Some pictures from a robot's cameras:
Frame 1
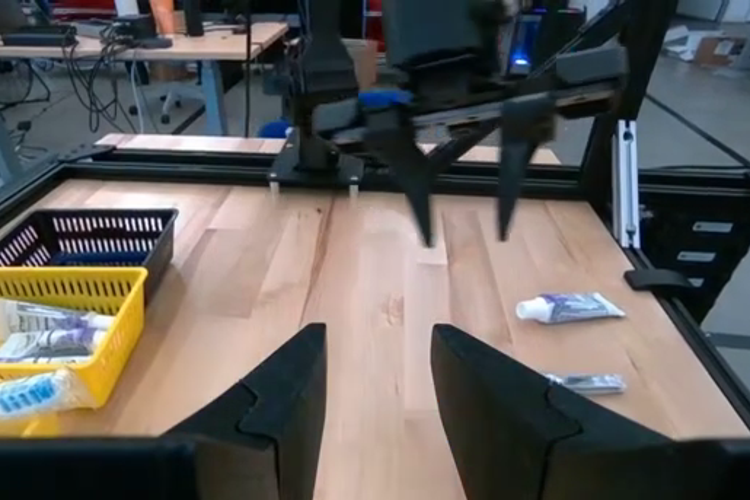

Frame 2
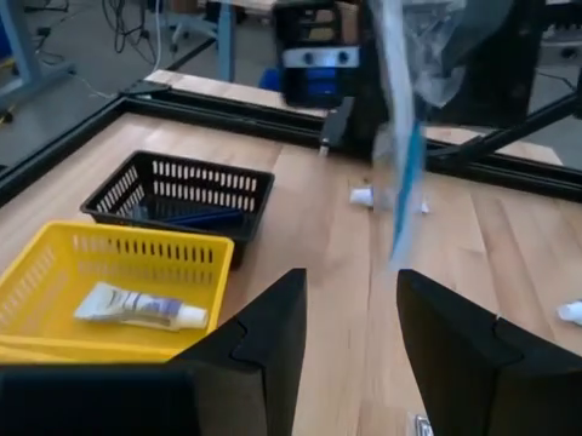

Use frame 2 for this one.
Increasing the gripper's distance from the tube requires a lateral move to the right.
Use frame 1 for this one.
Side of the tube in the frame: left.
